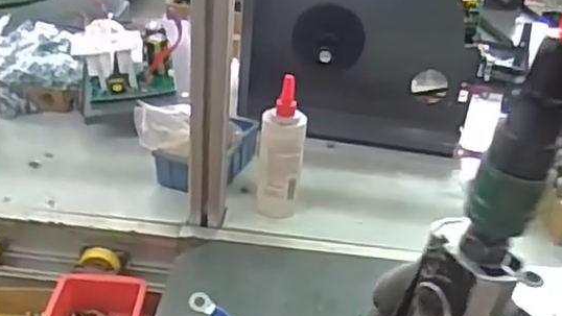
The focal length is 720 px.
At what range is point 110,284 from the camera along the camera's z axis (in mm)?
833

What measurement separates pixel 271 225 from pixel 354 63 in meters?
0.312

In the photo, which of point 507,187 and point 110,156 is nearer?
point 507,187

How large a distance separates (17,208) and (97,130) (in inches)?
9.18

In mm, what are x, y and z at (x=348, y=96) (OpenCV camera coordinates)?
(101, -91, 1075)

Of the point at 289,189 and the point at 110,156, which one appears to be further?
the point at 110,156

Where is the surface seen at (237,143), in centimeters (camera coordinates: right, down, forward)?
(-5.6, -1.9, 95.2)

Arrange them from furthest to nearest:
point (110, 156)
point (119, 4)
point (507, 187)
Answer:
1. point (119, 4)
2. point (110, 156)
3. point (507, 187)

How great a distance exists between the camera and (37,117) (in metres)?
1.101

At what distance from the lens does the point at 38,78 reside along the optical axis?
42.70 inches

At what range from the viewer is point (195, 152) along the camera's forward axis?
82.7cm

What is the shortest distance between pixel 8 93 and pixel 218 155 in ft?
1.368

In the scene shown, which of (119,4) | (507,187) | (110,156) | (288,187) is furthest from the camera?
(119,4)

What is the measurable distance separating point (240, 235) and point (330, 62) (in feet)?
1.040

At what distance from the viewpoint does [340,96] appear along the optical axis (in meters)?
1.071

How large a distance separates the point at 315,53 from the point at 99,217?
38.4 cm

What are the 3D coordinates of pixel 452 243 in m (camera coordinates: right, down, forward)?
(0.069, 0.034, 0.283)

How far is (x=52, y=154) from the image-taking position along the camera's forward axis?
1.004m

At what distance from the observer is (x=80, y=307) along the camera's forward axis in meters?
0.823

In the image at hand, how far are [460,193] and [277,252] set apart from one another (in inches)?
11.69

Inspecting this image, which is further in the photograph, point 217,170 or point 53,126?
point 53,126

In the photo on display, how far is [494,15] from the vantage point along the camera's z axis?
5.521 feet

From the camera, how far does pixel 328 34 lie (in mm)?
1036
